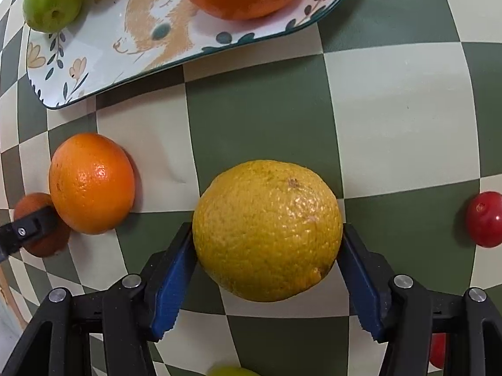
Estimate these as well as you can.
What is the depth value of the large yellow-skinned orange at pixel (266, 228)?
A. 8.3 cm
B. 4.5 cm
A

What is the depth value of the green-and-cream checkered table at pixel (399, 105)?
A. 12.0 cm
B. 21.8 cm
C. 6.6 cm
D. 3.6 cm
A

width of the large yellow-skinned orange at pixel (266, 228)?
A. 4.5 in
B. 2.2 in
B

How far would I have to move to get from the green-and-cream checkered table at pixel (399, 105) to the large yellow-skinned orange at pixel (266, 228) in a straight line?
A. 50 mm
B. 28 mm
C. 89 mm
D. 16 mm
C

